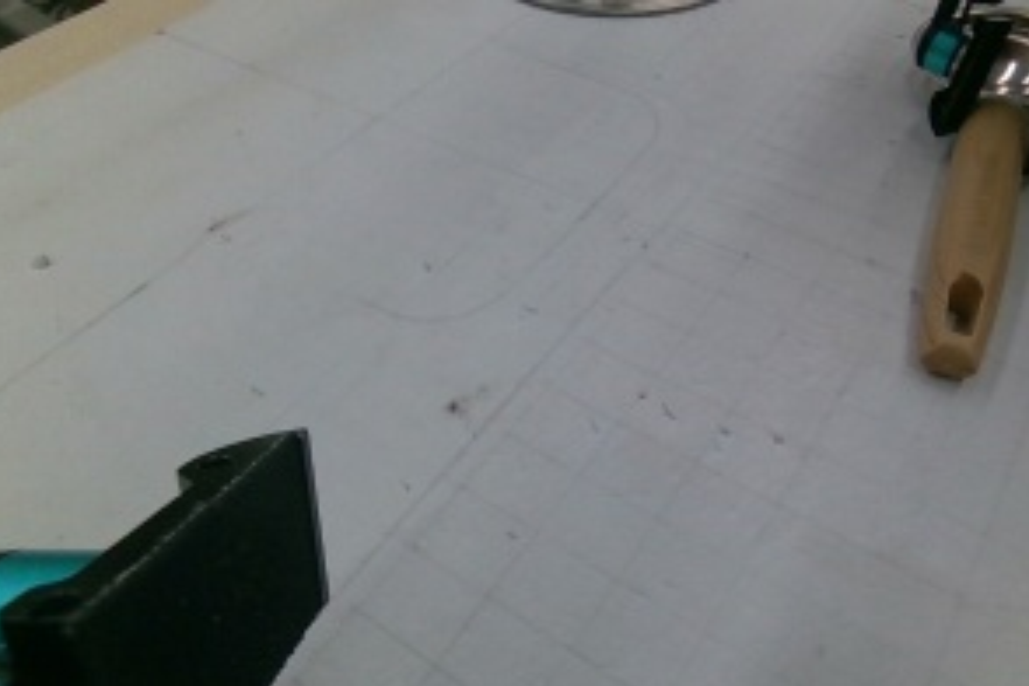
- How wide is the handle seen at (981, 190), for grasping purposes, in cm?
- My estimate is 2.3 cm.
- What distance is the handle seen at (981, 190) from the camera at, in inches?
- It's about 9.6 in away.
